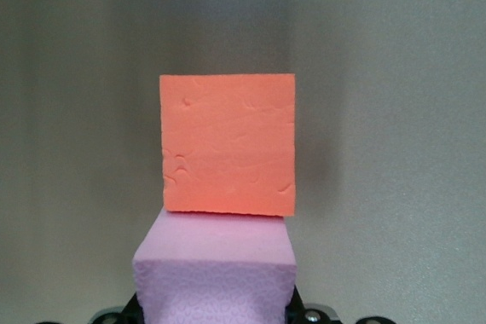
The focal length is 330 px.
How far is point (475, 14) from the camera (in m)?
0.170
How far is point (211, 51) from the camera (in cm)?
20.8
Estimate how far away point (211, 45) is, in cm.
20.8
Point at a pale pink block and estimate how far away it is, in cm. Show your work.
Pixel: (214, 298)
Opposite edges: (135, 288), (293, 288)
Apparent size = 293 - 135 = 158 px
Real size ~ 5.9 cm
Distance from the camera = focal length * real size / apparent size = 330 * 5.9 / 158 = 12.3 cm
